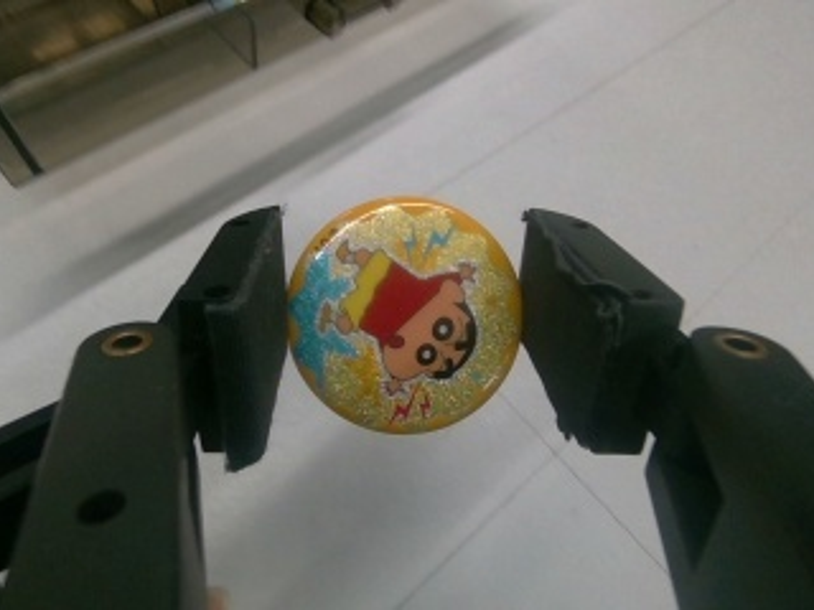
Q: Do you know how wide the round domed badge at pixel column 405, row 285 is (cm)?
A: 4.1 centimeters
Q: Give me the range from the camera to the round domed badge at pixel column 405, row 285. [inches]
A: 3.7 inches
